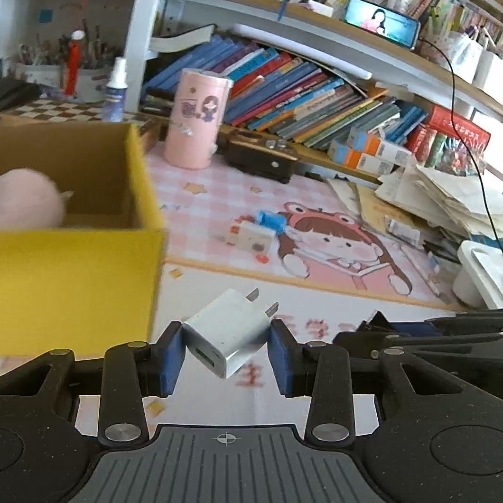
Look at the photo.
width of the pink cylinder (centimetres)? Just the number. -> 8.1
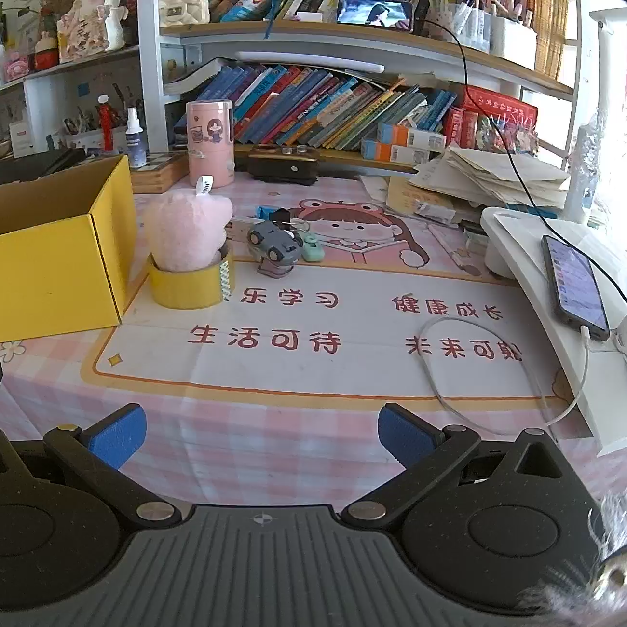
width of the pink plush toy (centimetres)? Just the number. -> 7.8
